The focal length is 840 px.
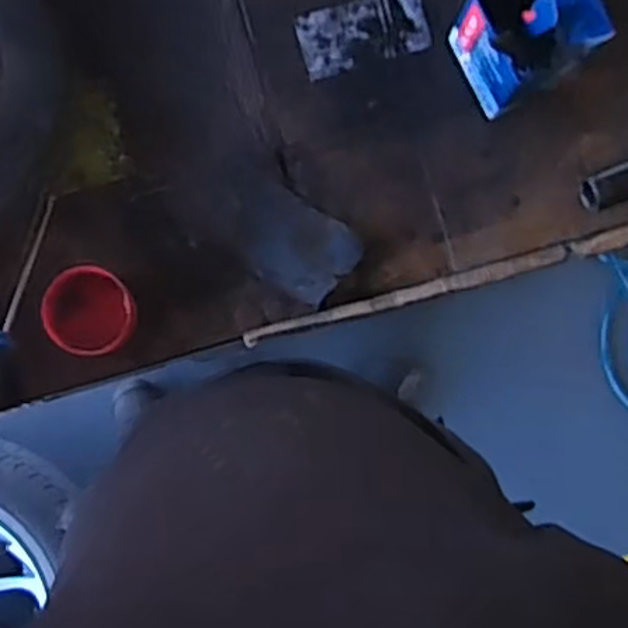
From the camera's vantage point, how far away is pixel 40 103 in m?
0.628

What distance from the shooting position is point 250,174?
0.684 m

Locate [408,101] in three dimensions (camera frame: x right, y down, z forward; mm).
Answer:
(74, -167, 695)

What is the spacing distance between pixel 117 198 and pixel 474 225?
11.28 inches

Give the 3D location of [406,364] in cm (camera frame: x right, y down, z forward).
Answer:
(17.6, 9.8, 162.3)

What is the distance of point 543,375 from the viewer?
1.595m

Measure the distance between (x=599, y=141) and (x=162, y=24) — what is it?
0.356 m

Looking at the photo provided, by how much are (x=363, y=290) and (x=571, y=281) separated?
930 millimetres

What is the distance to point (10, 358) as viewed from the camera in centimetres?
64.1

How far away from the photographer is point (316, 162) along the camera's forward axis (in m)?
0.681

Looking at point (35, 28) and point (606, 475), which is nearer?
point (35, 28)

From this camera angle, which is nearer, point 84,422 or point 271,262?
point 271,262

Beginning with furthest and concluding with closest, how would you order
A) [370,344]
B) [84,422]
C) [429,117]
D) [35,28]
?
[370,344] → [84,422] → [429,117] → [35,28]

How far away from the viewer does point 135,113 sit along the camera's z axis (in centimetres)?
68.3

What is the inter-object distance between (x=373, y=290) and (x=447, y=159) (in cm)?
12.0

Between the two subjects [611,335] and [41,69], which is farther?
[611,335]

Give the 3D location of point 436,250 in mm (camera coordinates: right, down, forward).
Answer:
(97, -50, 691)

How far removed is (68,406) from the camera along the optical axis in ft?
4.746

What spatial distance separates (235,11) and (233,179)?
12.8 centimetres

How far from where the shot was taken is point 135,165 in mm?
684

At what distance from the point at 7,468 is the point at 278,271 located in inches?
32.63

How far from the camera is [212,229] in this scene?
0.678 meters

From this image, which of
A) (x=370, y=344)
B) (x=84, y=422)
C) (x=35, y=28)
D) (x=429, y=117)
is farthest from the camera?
(x=370, y=344)
